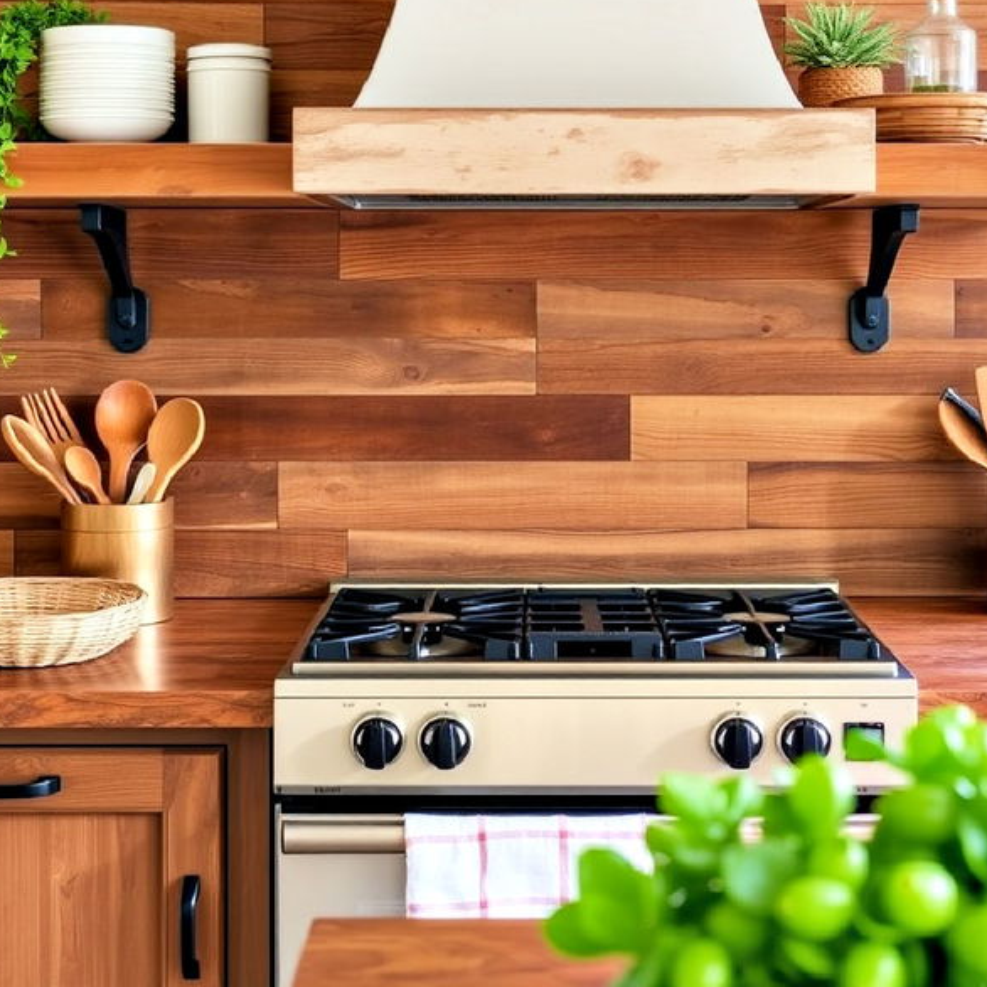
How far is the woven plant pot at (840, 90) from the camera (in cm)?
234.0
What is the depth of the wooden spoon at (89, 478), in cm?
246.7
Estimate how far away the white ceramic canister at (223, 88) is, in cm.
245.3
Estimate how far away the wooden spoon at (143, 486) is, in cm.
245.7
